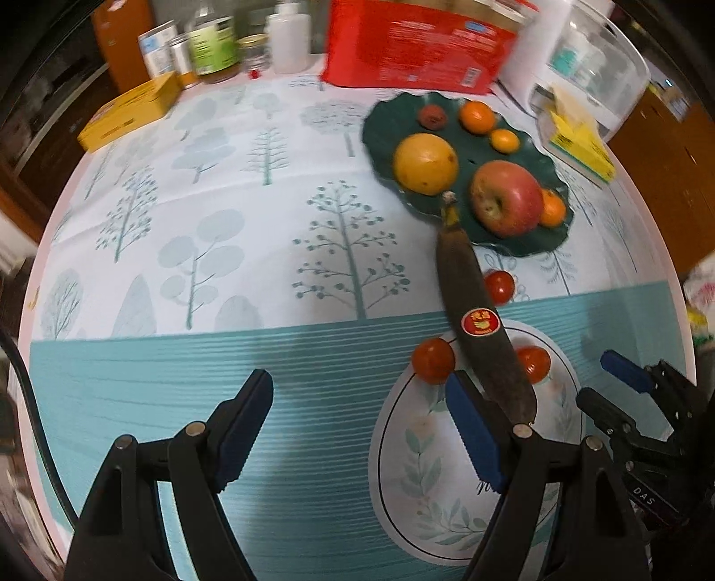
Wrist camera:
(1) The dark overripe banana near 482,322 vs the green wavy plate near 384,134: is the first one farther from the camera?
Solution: No
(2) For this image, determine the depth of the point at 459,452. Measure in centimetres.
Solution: 16.0
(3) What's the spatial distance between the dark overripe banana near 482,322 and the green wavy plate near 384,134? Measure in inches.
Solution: 7.9
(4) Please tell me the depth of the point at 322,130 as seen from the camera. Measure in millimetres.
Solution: 252
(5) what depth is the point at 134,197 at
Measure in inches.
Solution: 8.3
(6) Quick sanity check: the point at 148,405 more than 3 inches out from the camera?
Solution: Yes
